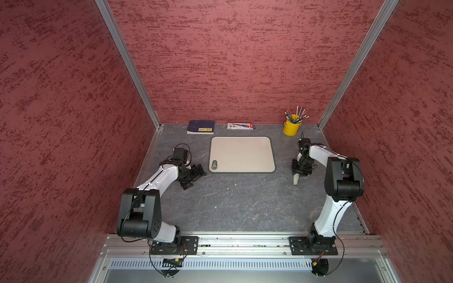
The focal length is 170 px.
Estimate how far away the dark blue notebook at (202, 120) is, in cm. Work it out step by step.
Physical span ≈ 17.9 cm
Edges: (189, 120), (214, 120)
Apparent span = 214 − 189 = 25 px
Depth = focal length × physical span ÷ apparent span = 170 × 17.9 ÷ 25 = 121.7 cm
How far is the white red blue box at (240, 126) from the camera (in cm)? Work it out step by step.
Physical span ≈ 21.1 cm
Edges: (226, 126), (255, 126)
Apparent span = 255 − 226 = 29 px
Depth = focal length × physical span ÷ apparent span = 170 × 21.1 ÷ 29 = 123.7 cm
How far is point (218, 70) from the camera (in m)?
0.947
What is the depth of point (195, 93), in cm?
107.2
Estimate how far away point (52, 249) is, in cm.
54.0
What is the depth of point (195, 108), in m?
1.158
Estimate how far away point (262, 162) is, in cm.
103.1
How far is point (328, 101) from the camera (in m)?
1.117
